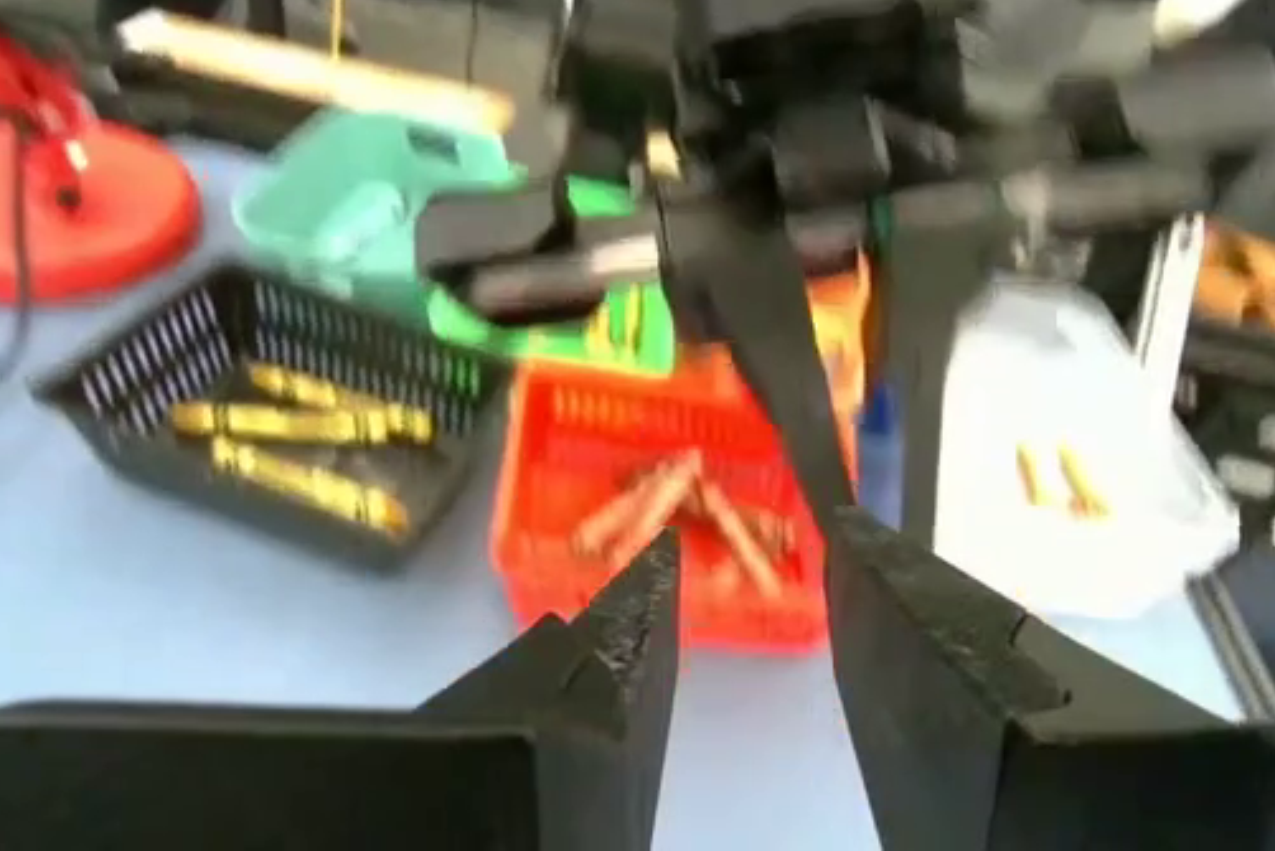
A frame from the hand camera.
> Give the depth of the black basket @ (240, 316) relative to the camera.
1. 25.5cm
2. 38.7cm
2. 38.7cm
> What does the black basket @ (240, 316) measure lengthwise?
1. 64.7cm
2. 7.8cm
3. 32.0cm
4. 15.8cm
4. 15.8cm
